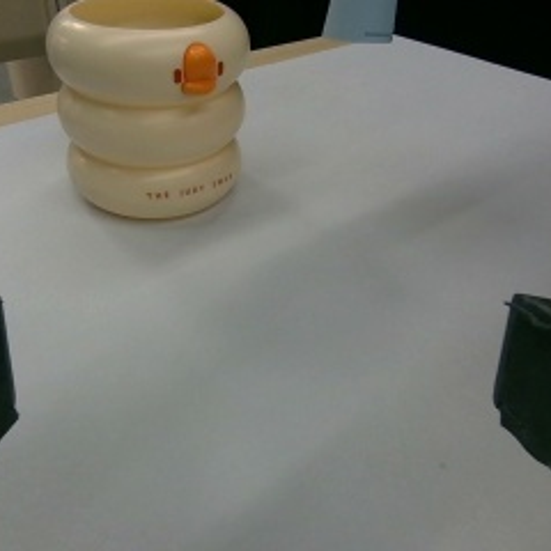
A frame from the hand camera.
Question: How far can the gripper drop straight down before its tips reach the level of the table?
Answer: Approximately 8.5 cm

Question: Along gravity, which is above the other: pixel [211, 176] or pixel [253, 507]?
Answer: Pixel [211, 176]

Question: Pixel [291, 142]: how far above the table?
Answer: Approximately 0.0 cm

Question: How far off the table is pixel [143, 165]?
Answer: Approximately 3.7 cm

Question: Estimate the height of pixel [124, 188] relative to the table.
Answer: Approximately 2.4 cm

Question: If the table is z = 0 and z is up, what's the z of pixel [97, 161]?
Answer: Approximately 3.3 cm

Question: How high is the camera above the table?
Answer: Approximately 16.4 cm

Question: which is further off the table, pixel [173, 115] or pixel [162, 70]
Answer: Pixel [162, 70]

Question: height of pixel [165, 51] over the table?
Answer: Approximately 9.4 cm

